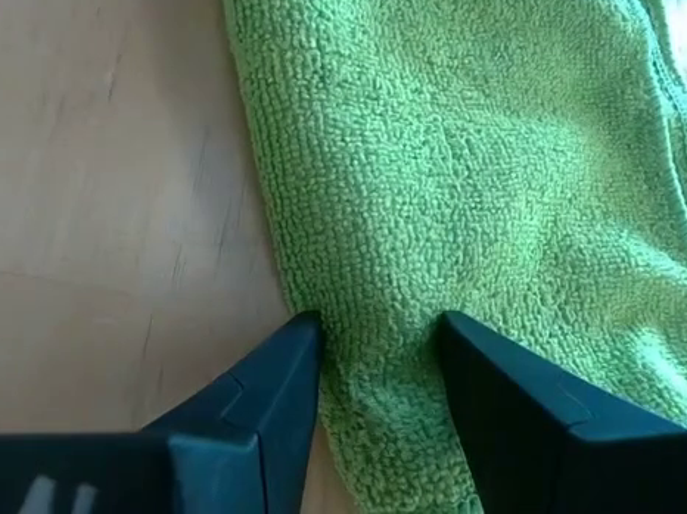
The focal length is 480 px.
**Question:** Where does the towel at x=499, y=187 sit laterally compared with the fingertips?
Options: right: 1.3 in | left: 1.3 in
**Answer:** right: 1.3 in

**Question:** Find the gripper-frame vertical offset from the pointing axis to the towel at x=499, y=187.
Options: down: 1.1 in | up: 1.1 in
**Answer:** up: 1.1 in

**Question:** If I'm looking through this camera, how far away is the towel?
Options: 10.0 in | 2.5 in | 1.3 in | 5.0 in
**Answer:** 5.0 in

